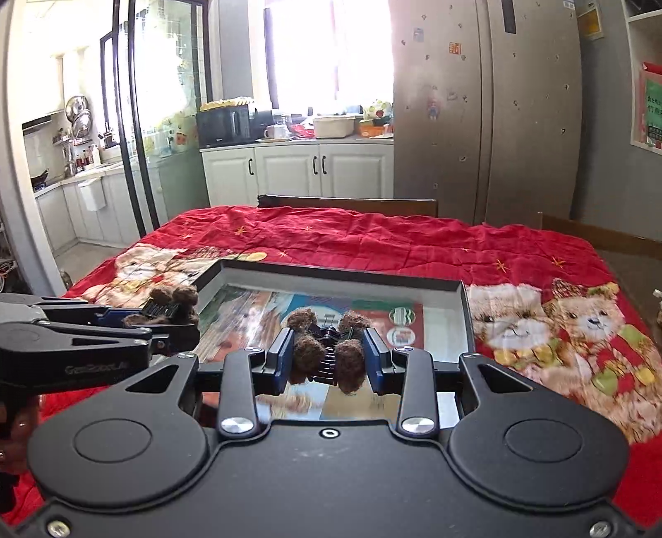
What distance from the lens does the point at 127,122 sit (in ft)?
4.708

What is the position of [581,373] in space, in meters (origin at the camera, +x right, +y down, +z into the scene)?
(0.263, 0.118, 0.223)

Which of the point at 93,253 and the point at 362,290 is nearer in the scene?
the point at 362,290

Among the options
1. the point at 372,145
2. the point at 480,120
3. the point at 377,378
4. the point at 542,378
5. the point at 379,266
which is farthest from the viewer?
the point at 372,145

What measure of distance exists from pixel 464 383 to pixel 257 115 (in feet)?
6.958

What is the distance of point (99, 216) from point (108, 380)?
3.189 metres

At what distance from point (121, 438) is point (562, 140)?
5.157 feet

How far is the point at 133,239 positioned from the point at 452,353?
274.1 centimetres

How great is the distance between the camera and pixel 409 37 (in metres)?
1.029

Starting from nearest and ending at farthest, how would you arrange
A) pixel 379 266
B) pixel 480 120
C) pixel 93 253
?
pixel 379 266 → pixel 480 120 → pixel 93 253

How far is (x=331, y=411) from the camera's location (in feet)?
0.767

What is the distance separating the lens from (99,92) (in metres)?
2.516

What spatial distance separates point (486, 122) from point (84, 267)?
3217mm

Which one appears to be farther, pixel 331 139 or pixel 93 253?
pixel 93 253

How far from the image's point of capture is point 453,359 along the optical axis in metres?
0.264

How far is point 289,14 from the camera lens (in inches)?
69.88

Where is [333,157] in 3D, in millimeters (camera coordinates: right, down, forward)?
(30, -603, 1753)

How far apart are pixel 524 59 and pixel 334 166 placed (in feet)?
3.998

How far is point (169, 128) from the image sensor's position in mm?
1850

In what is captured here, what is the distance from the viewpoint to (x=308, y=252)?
502 millimetres

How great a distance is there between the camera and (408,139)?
49.47 inches

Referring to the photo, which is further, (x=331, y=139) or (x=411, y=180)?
(x=331, y=139)

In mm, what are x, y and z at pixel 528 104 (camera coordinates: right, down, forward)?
(865, -677, 1003)
